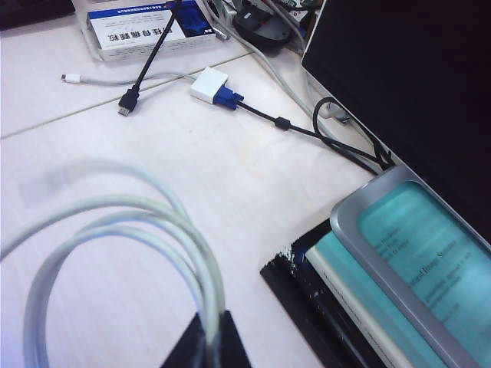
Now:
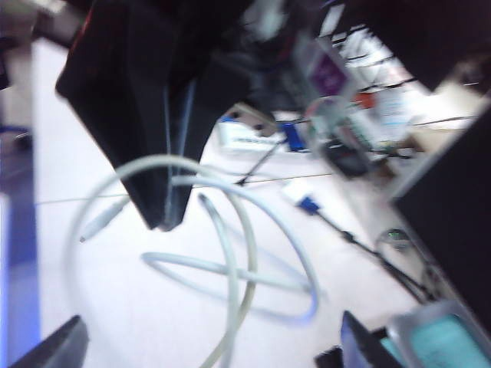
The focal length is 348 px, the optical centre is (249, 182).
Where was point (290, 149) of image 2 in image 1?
[189, 33]
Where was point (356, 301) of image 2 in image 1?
[301, 195]
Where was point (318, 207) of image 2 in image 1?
[242, 97]
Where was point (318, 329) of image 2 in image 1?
[261, 239]
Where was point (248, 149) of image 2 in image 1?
[136, 45]
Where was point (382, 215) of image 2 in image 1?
[320, 87]
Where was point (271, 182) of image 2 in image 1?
[174, 81]
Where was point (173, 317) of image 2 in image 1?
[71, 280]
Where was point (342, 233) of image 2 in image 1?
[275, 121]
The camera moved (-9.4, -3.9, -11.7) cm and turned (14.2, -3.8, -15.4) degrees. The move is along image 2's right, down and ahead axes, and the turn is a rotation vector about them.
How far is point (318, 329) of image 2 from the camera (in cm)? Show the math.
In image 1: (261, 239)
Lens distortion: small
With the camera's turn undone = (261, 239) rotated by (-14.2, 3.8, 15.4) degrees = (257, 337)
Parallax in x = 257 − 318 = -61 px
Pixels from centre = 257 − 249 = 8 px
Depth = (focal length × move right − pixels from centre × move ahead) / parallax = (348 × (-9.4) − 8 × (-11.7)) / (-61) = (-3271.2 − (-93.6)) / (-61) = -3177.6 / (-61) = 52.1 cm
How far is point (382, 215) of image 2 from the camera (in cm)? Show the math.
In image 1: (320, 87)
Lens distortion: small
With the camera's turn undone = (320, 87) rotated by (-14.2, 3.8, 15.4) degrees = (353, 199)
Parallax in x = 353 − 382 = -29 px
Pixels from centre = 353 − 249 = 104 px
Depth = (focal length × move right − pixels from centre × move ahead) / parallax = (348 × (-9.4) − 104 × (-11.7)) / (-29) = (-3271.2 − (-1216.8)) / (-29) = -2054.4 / (-29) = 70.8 cm
